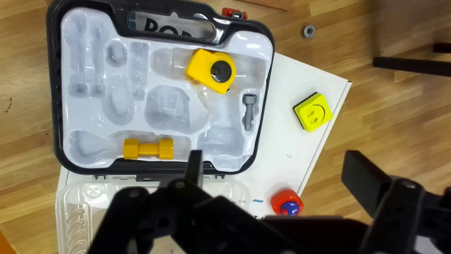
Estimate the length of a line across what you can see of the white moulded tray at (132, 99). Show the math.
True size ≈ 26.3 cm
Endpoints: (61, 84), (260, 113)
Apparent size = √((260 − 61)² + (113 − 84)²) = 201 px
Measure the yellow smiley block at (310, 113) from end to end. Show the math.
True size ≈ 5.4 cm
Endpoints: (299, 121), (327, 103)
Apparent size = √((327 − 299)² + (121 − 103)²) = 33 px
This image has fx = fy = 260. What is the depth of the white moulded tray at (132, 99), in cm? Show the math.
Distance = focal length × true size ÷ apparent size = 260 × 26.3 ÷ 201 = 34.0 cm
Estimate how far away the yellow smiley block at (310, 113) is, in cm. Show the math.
Distance = focal length × true size ÷ apparent size = 260 × 5.4 ÷ 33 = 42.5 cm
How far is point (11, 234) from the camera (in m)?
0.527
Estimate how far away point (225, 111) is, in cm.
40.7
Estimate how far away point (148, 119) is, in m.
0.358
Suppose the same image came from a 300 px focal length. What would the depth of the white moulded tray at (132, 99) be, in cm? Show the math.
Distance = focal length × true size ÷ apparent size = 300 × 26.3 ÷ 201 = 39.3 cm
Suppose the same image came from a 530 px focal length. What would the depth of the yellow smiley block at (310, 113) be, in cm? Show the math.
Distance = focal length × true size ÷ apparent size = 530 × 5.4 ÷ 33 = 86.7 cm
